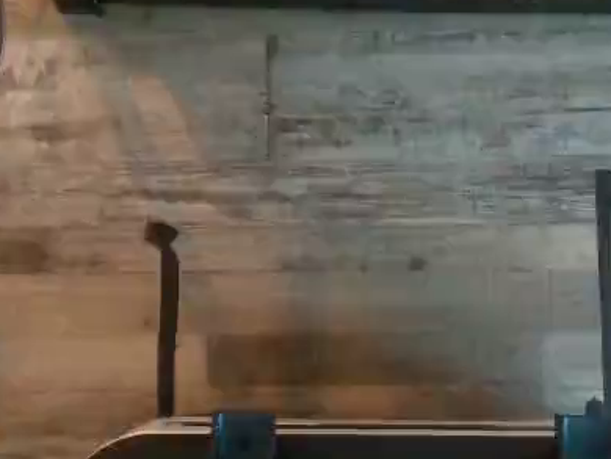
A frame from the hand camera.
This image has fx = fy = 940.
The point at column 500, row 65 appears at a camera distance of 100.3 centimeters.
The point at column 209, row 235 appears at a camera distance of 100.6 centimeters.
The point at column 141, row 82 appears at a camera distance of 102.4 centimeters.
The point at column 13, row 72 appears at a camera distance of 103.5 centimeters.
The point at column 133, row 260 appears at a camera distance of 101.0 centimeters.
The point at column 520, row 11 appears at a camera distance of 99.8 centimeters.
